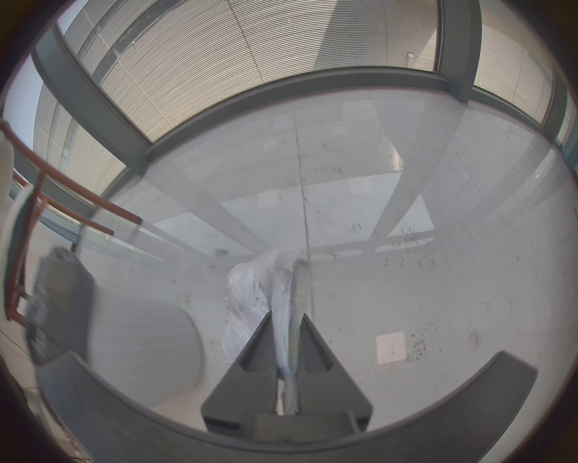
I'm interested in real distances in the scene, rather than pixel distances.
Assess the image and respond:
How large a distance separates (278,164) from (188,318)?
1.168 ft

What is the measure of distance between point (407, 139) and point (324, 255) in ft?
1.006

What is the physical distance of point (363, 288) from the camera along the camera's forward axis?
0.631 feet

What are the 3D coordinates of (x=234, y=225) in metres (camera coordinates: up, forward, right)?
(0.011, 0.283, -0.102)

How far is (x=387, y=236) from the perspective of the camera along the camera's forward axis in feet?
0.674

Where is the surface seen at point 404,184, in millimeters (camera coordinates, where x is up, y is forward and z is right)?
(80, 223, 199)

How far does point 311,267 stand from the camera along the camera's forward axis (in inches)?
8.64

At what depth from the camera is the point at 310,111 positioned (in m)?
0.358

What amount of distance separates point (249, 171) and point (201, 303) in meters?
0.286

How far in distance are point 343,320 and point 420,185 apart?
0.832ft

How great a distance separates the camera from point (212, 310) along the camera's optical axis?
23.7cm

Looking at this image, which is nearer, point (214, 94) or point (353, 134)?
point (353, 134)

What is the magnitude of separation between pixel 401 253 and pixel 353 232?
7.9cm

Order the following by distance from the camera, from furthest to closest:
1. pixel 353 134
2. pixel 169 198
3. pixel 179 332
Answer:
pixel 169 198, pixel 353 134, pixel 179 332

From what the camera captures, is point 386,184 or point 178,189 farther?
point 178,189

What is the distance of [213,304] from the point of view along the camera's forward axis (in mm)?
241

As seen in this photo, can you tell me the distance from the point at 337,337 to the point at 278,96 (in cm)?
64.8

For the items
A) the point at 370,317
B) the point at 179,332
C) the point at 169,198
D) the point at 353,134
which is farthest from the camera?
the point at 169,198

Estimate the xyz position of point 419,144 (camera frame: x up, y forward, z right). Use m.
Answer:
(0.182, 0.239, 0.275)

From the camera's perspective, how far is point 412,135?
25.1 centimetres

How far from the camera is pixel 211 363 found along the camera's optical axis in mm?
201

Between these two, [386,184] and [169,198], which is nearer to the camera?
[386,184]

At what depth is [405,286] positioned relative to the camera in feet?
0.577
